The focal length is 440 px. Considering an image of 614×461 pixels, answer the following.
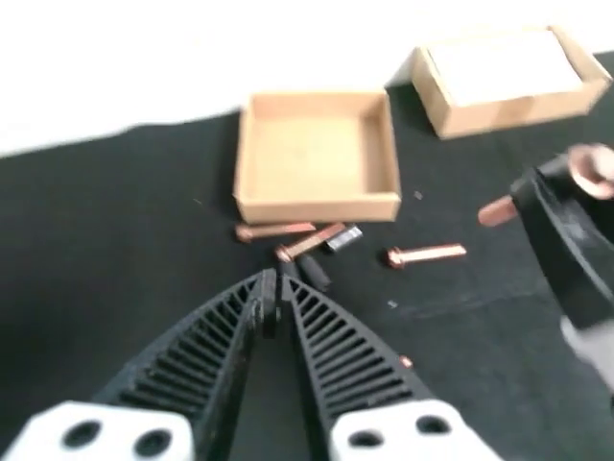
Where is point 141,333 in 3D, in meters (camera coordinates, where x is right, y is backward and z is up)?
(-0.139, -0.388, -0.097)

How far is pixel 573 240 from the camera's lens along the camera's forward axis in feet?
0.556

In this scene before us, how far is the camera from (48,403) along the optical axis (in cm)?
36.0

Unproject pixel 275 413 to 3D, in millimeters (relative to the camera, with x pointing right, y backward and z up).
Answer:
(-18, -357, -154)

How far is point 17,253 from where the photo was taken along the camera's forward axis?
42.7cm

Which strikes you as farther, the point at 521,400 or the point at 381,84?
the point at 381,84

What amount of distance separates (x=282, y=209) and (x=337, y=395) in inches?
12.90

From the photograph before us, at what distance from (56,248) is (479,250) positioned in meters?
0.414

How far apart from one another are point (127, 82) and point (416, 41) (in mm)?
329

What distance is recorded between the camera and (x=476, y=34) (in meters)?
0.521

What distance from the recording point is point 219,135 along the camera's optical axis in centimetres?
49.6

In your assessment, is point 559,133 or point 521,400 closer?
point 521,400

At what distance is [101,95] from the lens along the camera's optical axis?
45.8 centimetres

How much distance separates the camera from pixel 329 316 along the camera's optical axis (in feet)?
0.349

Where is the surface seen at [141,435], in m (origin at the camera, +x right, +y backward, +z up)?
(-0.024, -0.069, -0.033)

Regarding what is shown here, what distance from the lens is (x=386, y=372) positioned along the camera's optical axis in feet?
0.291

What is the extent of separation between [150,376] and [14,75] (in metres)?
0.434

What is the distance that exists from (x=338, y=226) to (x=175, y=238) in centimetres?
16.2

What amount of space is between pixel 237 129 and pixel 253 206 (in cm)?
13.9

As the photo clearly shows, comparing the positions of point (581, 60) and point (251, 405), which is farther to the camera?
point (581, 60)

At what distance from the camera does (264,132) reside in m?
0.492
